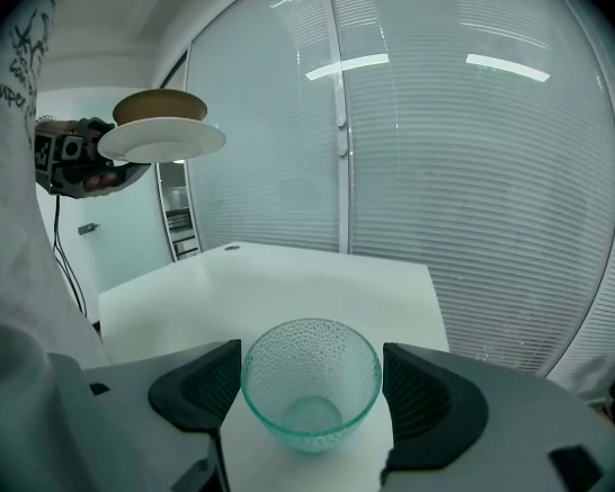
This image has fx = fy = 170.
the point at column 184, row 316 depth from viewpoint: 26.1 centimetres
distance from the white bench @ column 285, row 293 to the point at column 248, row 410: 22.5 centimetres
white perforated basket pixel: no white perforated basket visible
